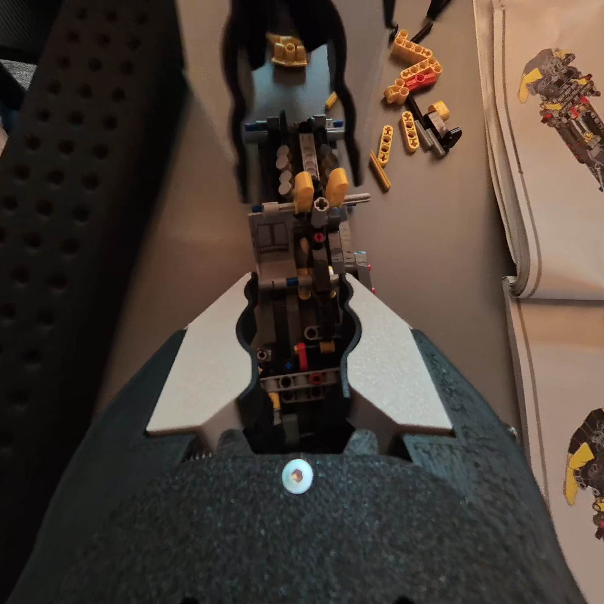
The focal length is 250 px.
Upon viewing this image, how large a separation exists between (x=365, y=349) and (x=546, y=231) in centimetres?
16.6

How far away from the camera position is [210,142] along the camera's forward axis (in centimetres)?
18.9

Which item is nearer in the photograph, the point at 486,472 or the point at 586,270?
the point at 486,472

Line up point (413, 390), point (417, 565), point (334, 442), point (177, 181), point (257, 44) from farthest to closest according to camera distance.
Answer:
point (177, 181)
point (257, 44)
point (334, 442)
point (413, 390)
point (417, 565)

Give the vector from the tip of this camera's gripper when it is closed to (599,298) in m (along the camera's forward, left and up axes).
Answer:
(0.003, -0.183, -0.013)

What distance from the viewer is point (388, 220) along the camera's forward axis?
0.589 ft

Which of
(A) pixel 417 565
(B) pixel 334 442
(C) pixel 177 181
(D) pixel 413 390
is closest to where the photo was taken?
(A) pixel 417 565

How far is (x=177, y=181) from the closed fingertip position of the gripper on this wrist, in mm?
119

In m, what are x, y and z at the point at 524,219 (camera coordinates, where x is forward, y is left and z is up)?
(0.161, -0.142, 0.053)

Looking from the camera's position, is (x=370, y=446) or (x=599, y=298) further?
(x=599, y=298)

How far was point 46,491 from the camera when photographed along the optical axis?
0.136 meters

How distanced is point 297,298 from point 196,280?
7.3 centimetres

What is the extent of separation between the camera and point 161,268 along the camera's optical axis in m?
0.172

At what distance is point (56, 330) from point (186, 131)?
160mm

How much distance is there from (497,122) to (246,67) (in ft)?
0.603

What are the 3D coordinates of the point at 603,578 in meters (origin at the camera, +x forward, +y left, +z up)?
(0.141, -0.168, -0.154)

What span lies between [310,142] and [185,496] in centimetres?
15.7

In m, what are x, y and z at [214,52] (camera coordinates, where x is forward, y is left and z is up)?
(0.114, 0.040, 0.112)

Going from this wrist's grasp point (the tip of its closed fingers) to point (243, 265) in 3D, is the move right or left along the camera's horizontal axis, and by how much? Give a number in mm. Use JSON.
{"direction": "left", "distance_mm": 39}

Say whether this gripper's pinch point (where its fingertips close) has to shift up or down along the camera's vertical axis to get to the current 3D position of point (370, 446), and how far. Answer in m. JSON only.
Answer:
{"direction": "down", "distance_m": 0.048}

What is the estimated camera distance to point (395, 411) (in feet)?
0.214

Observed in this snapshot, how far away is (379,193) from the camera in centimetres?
18.3

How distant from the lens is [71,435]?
0.144 m

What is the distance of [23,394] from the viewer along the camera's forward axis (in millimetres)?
138

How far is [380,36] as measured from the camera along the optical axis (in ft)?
0.365

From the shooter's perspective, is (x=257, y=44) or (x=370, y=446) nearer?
(x=370, y=446)

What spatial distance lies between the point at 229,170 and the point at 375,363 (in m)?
0.175
